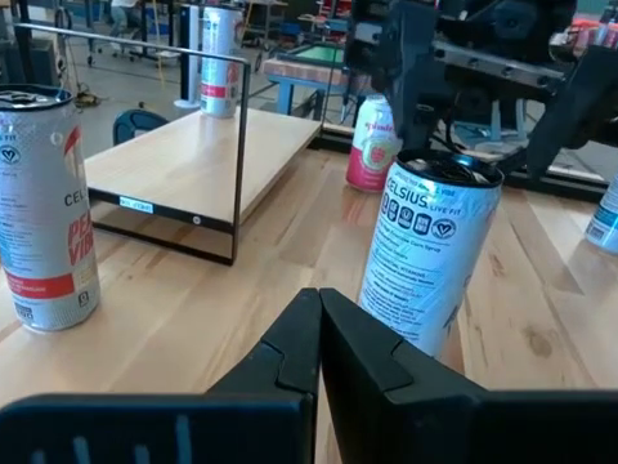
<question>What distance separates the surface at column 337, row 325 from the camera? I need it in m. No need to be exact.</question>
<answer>That's 0.08 meters.</answer>
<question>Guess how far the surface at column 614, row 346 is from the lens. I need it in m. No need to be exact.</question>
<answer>The depth is 0.37 meters.</answer>
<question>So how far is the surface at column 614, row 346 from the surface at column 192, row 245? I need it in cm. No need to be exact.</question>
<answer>About 39 centimeters, straight-line.</answer>
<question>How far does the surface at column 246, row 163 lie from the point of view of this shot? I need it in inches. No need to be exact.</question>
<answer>About 20 inches.</answer>
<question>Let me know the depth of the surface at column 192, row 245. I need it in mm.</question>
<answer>The camera is 406 millimeters from the surface at column 192, row 245.</answer>
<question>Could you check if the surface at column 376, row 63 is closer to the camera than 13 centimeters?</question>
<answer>no</answer>
